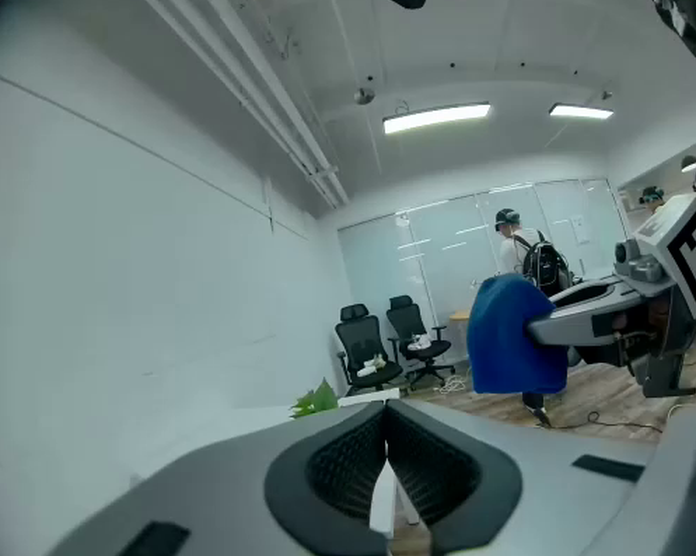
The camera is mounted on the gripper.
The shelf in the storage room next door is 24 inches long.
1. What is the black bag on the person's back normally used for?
A backpack is normally used for carrying belongings on your back.
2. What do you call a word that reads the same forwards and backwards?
A word that reads the same forwards and backwards is called a palindrome.
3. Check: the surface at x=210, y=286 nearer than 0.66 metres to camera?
no
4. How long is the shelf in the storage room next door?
The shelf in the storage room next door is 24 inches long.
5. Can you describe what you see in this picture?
I see a white-walled room with two black office chairs, a person wearing a backpack, a blue item by a robot arm on the right, and dark gripper jaws in the foreground.
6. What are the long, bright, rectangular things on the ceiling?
Ceiling lights
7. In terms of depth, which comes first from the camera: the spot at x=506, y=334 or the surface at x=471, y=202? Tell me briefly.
The spot at x=506, y=334.
